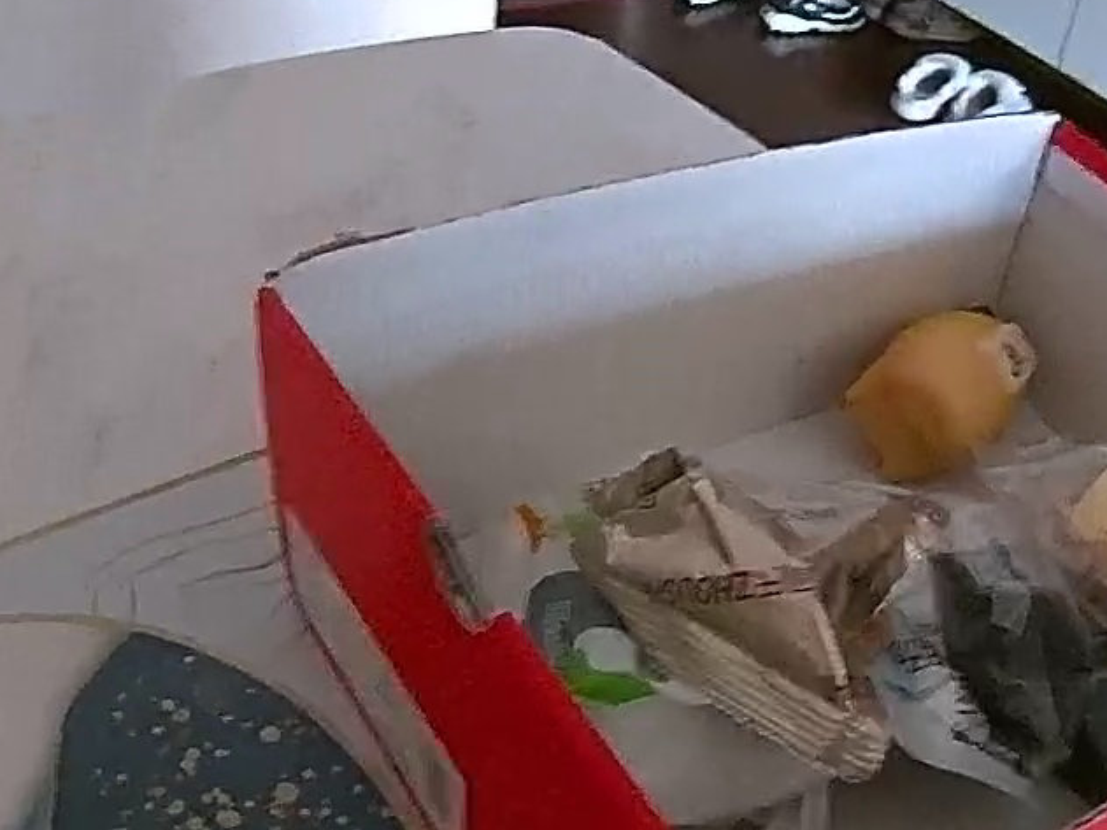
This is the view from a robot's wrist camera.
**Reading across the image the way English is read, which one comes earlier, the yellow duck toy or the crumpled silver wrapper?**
The crumpled silver wrapper.

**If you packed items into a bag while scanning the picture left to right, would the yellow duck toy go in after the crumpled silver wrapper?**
Yes.

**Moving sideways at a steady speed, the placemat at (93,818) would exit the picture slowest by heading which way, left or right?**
Right.

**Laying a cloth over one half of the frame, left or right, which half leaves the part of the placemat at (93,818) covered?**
Left.

